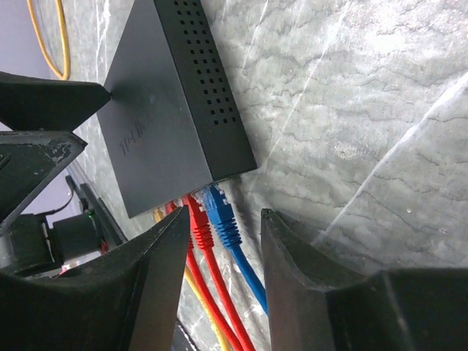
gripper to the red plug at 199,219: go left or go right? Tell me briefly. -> Left, that's it.
